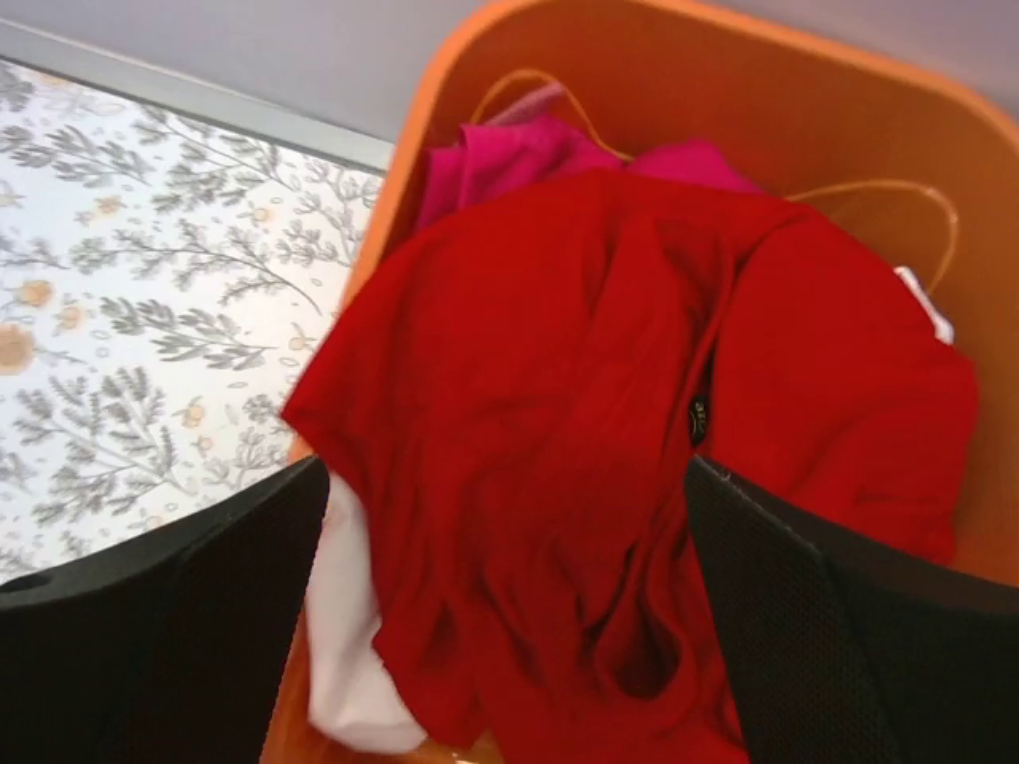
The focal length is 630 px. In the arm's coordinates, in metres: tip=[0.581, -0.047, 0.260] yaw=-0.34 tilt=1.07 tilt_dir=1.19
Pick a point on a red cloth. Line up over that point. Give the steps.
Red cloth: at (497, 393)
Spot straight below the gripper: (492, 482)
Offset right in the image ~ 0.002 m
Offset up in the image ~ 0.028 m
Image right, in the arm's axes = (cos(yaw), sin(yaw)) = (cos(-0.34), sin(-0.34)) = (0.943, -0.333)
Image up, in the arm's axes = (-sin(yaw), cos(yaw)) = (0.333, 0.943)
Move = offset right * image right + offset up * image up = 0.002 * (0.943, -0.333) + 0.028 * (0.333, 0.943) = (0.011, 0.026) m
Target = tip + move = (0.581, -0.047) + (0.011, 0.026) = (0.592, -0.021) m
Length of the move = sqrt(0.011**2 + 0.026**2) = 0.028 m
Lined up before the move (within 0.02 m)? 0.028 >= 0.02, so no
